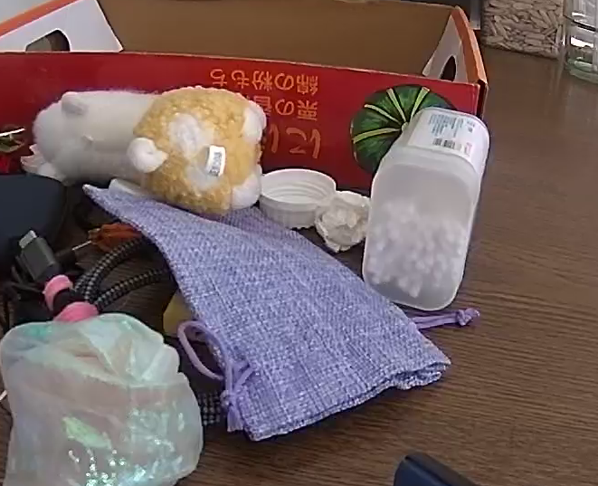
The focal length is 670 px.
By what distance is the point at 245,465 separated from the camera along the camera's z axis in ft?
0.710

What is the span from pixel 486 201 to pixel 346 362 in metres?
0.197

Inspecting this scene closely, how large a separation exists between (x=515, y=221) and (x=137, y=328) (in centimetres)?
26.1

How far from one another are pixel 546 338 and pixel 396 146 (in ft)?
0.353

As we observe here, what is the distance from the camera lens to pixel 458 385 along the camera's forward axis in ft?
0.843

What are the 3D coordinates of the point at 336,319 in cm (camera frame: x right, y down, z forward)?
(1.4, 2.8, 25.2)

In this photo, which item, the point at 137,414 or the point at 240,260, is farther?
the point at 240,260

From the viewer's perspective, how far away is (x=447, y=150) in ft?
0.919

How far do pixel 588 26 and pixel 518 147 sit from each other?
0.300 meters

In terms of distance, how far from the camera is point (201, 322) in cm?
22.7

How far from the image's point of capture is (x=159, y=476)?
6.77 inches

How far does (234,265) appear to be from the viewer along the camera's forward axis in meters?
0.251

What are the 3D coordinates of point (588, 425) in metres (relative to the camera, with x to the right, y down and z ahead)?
(0.116, 0.068, 0.240)

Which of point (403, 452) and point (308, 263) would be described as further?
point (308, 263)

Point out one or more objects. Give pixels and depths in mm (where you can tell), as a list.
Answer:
- red box [213, 80]
- shiny plastic bag [100, 424]: 164 mm

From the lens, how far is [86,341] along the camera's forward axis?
6.87 inches

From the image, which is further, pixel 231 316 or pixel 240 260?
pixel 240 260

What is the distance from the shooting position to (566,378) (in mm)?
263
